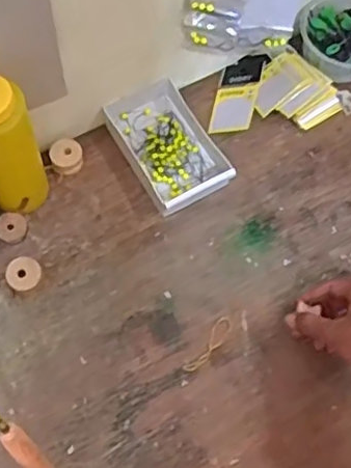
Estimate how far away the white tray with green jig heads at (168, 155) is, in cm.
71.7
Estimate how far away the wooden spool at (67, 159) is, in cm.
71.1
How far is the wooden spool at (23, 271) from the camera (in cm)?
66.3
